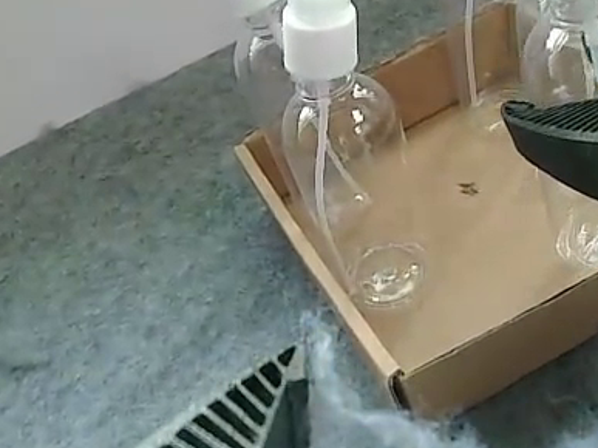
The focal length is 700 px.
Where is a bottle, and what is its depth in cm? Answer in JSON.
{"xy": [343, 127], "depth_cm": 22.6}
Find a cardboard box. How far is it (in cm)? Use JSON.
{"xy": [476, 351], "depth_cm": 21.9}
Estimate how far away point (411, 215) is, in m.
0.310
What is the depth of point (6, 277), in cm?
36.6
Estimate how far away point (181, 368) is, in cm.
29.2
